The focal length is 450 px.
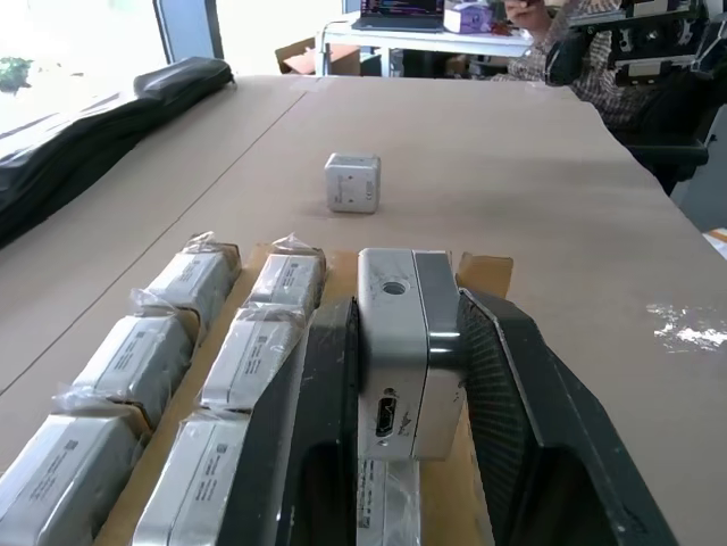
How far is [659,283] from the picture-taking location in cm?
26.9

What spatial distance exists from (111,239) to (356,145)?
9.93 inches

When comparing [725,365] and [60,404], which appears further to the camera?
[725,365]

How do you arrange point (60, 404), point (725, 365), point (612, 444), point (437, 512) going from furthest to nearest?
point (725, 365) > point (60, 404) > point (437, 512) > point (612, 444)

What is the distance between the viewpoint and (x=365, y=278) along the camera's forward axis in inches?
3.96

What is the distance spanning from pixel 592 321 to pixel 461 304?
7.14 inches

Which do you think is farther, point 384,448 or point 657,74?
point 657,74

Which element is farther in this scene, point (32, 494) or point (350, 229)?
point (350, 229)

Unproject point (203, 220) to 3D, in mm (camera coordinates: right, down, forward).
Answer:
(-123, -41, 339)

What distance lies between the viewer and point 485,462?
2.91 inches

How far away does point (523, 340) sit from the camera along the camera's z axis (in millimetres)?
72

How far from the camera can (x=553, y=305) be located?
25.2 cm

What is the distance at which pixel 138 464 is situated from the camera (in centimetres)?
13.5

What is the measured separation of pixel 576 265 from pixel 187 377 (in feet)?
0.782

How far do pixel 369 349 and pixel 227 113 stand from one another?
549mm

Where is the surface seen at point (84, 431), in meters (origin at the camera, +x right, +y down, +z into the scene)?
(-0.082, 0.046, 0.129)

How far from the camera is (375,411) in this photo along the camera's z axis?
0.093 metres

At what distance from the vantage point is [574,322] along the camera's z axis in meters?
0.241

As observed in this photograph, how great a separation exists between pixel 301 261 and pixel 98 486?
0.375 ft

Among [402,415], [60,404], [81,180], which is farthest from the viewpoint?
[81,180]

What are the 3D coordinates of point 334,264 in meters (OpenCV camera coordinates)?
(-0.015, -0.005, 0.225)

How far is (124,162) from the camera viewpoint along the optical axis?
1.415ft

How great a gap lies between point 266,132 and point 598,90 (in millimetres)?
661
